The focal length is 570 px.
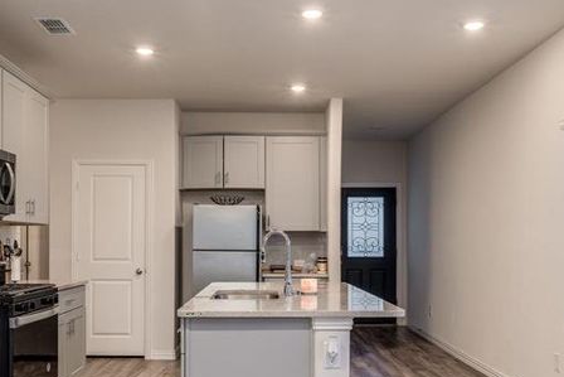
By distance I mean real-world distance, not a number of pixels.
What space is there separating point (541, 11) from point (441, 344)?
3.88 metres

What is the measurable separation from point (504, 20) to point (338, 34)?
1.09 metres

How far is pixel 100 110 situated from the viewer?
19.4 ft

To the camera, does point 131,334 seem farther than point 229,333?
Yes

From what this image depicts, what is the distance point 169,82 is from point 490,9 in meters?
2.82

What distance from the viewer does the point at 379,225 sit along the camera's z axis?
8.30m

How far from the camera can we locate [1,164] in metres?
3.64

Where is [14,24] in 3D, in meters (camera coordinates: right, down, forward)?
(-1.82, -1.10, 3.97)

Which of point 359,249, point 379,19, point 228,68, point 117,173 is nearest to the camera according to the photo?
point 379,19

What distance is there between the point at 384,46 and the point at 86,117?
10.3 ft

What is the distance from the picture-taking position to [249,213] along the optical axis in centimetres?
571

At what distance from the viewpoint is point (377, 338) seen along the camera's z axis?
6.99 meters

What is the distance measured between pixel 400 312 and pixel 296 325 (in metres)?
0.50

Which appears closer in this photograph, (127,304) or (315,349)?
(315,349)

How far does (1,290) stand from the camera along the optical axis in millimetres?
3266

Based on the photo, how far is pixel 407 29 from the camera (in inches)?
161

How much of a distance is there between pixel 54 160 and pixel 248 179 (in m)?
2.01

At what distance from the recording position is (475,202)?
5593 millimetres

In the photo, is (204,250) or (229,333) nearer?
(229,333)

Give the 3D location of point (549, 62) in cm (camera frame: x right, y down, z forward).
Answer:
(190, -88, 424)

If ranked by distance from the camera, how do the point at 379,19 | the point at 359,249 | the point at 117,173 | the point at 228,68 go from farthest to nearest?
the point at 359,249
the point at 117,173
the point at 228,68
the point at 379,19

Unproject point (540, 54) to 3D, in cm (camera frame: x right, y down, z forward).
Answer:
(189, -96, 438)

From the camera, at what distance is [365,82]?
5356mm
